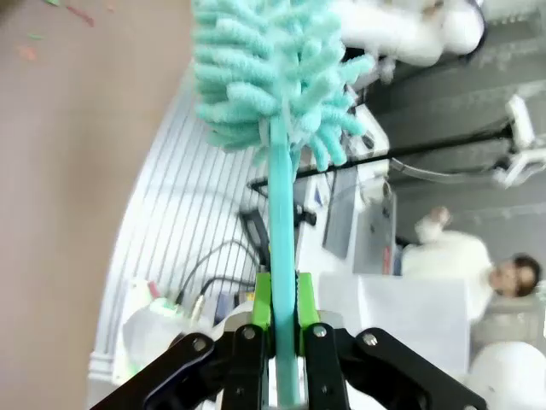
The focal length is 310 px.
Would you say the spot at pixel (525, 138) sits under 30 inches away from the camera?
yes

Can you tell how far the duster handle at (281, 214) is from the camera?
It's 123 millimetres away.

